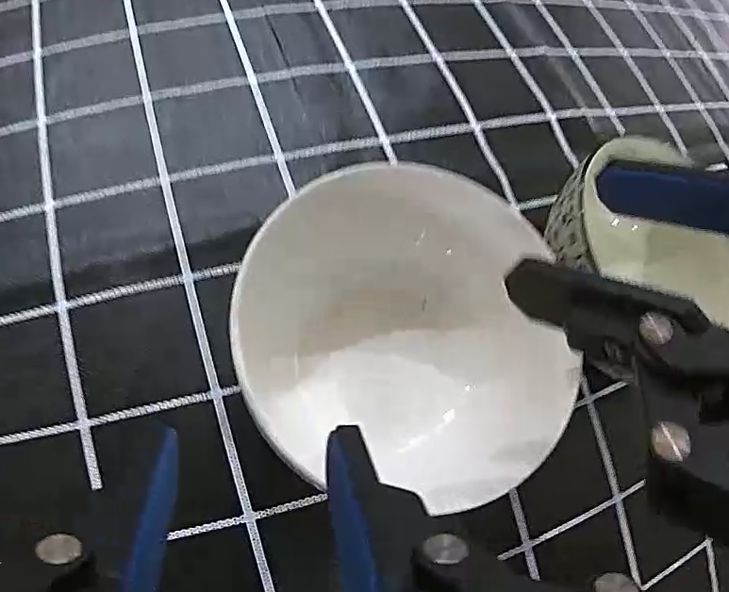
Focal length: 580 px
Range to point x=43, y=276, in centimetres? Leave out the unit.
19.9
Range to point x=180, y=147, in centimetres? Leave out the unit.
23.2
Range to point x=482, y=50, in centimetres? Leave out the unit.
29.7
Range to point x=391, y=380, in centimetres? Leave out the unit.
21.6
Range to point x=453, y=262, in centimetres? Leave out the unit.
20.3
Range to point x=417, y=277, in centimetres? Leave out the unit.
21.0
